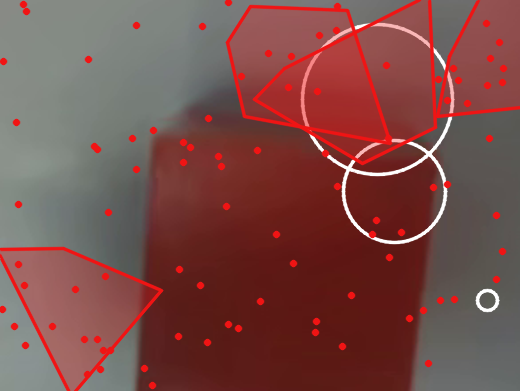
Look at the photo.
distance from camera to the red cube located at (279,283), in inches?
About 6.0 in from the camera.
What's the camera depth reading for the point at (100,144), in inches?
That's 7.2 in.
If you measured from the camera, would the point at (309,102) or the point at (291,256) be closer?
The point at (291,256) is nearer.
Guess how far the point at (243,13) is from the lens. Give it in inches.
That's 7.0 in.
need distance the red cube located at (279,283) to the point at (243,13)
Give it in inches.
Around 2.0 in, point to point.
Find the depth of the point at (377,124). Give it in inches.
Maybe 7.0 in.
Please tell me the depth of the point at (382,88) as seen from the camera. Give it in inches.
Its depth is about 7.1 in.
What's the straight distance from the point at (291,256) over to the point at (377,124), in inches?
They're about 1.4 in apart.
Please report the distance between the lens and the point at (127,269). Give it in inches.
Roughly 7.2 in.
